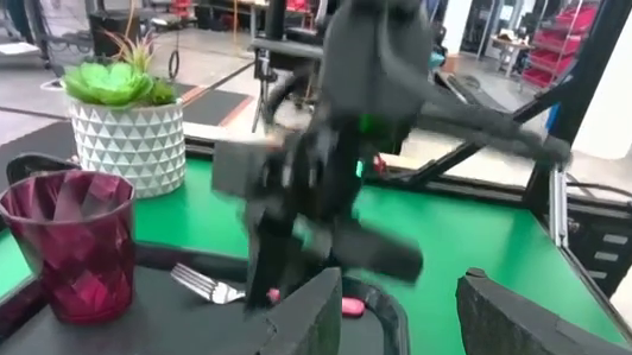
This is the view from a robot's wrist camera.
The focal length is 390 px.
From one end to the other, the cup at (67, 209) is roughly 0.142 metres.
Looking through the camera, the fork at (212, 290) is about 0.415 metres away.
